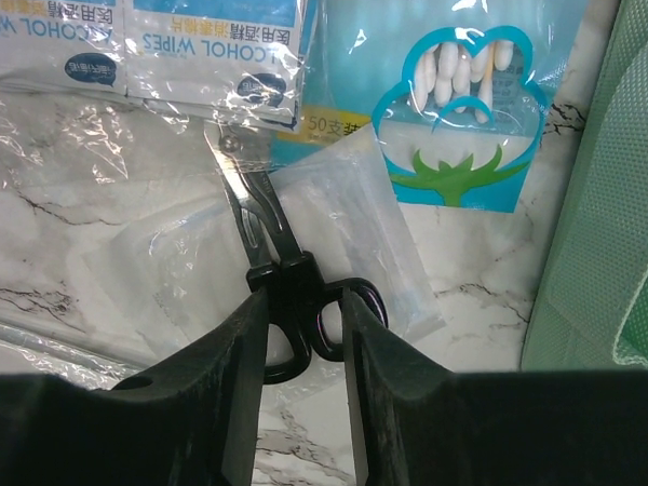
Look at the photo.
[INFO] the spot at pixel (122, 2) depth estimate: 4.6in
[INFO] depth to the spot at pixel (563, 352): 6.6in
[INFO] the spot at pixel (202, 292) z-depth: 6.5in
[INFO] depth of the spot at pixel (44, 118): 5.3in
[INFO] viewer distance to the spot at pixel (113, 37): 4.7in
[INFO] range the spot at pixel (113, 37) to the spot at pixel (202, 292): 3.6in
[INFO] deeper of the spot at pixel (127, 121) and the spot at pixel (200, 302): the spot at pixel (200, 302)
